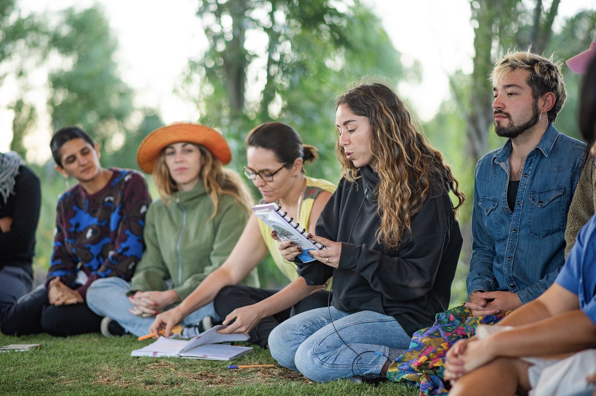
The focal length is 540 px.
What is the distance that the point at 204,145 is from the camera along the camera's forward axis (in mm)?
3900

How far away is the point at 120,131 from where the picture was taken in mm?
13922

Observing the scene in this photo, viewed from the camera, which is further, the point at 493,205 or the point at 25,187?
the point at 25,187

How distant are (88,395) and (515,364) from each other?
1.70 metres

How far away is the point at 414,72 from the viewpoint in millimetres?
14695

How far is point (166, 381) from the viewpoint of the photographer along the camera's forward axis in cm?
249

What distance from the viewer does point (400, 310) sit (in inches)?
97.9

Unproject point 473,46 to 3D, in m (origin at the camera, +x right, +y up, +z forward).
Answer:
(1.56, 1.35, 4.75)

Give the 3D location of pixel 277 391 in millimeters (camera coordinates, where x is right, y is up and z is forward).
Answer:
(-89, -827, 2289)

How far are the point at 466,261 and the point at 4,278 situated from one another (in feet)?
14.3

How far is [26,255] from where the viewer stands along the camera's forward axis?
4230 millimetres

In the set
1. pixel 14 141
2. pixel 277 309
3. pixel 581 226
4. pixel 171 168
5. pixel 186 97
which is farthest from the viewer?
pixel 14 141

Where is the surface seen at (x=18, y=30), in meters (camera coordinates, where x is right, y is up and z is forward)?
(-5.25, 3.14, 10.06)

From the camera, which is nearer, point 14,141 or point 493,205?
point 493,205

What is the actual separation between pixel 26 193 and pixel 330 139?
2.82 metres

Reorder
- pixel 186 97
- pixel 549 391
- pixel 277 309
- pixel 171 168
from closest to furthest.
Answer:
pixel 549 391, pixel 277 309, pixel 171 168, pixel 186 97

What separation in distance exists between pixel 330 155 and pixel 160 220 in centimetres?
204

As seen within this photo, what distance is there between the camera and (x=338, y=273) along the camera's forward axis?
2.63m

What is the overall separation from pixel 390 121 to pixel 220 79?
3278mm

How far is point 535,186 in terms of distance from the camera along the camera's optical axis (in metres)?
2.49

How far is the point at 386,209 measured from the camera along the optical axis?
8.02ft

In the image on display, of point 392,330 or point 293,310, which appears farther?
point 293,310

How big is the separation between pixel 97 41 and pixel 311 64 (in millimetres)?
8825
